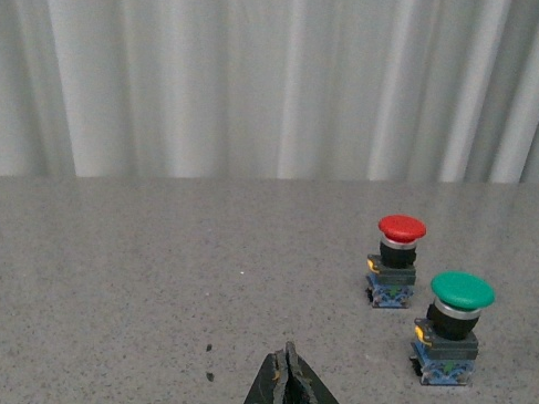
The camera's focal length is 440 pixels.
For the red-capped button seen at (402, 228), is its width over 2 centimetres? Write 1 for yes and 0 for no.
1
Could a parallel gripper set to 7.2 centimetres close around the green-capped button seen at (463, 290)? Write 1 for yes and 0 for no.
1
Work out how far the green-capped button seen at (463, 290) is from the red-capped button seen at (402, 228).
9.4 centimetres
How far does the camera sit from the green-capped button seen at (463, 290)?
28.0 centimetres
